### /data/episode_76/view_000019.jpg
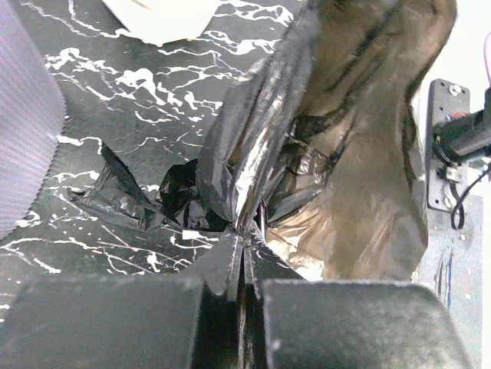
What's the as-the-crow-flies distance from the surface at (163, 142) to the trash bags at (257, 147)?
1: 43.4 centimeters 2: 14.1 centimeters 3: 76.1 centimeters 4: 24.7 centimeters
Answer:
4: 24.7 centimeters
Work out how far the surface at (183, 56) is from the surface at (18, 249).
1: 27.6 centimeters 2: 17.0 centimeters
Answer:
1: 27.6 centimeters
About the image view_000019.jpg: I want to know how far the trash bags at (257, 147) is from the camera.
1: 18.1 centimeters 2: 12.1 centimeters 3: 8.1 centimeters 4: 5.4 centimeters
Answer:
2: 12.1 centimeters
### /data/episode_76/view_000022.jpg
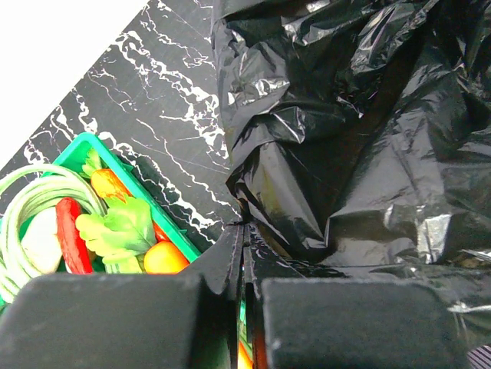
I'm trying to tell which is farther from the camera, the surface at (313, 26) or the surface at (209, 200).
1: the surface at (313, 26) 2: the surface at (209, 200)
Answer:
2: the surface at (209, 200)
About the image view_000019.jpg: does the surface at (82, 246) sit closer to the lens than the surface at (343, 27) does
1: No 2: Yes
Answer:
1: No
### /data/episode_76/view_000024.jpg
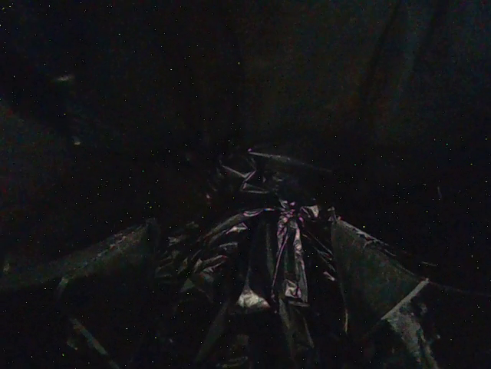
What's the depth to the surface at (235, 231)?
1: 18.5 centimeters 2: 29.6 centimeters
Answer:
1: 18.5 centimeters
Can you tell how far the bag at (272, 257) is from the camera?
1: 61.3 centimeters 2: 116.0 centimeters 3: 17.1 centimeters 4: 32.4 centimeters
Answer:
3: 17.1 centimeters
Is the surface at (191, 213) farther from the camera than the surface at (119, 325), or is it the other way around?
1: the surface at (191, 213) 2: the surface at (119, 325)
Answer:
1: the surface at (191, 213)
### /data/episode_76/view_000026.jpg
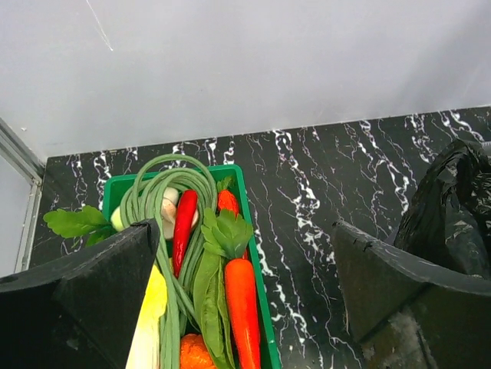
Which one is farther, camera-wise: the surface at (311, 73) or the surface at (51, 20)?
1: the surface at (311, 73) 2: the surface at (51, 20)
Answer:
1: the surface at (311, 73)
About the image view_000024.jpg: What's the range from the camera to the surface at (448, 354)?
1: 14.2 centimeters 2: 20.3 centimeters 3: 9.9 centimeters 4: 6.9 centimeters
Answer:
4: 6.9 centimeters
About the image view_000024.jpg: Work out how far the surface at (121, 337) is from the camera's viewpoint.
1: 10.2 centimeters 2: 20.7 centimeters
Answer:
1: 10.2 centimeters
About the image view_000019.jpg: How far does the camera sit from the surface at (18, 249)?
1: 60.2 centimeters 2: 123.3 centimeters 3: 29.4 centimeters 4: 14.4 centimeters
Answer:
3: 29.4 centimeters
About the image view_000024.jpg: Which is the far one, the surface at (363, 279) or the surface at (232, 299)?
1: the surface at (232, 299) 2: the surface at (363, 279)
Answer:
1: the surface at (232, 299)
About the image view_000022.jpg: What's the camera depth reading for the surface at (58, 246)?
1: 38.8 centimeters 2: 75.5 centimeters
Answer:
1: 38.8 centimeters
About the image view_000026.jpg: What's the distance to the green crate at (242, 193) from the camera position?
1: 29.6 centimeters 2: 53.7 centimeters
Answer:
2: 53.7 centimeters
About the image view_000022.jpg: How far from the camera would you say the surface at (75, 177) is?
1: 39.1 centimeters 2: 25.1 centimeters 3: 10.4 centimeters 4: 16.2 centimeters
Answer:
1: 39.1 centimeters
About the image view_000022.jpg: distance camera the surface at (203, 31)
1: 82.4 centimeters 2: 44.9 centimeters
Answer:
2: 44.9 centimeters
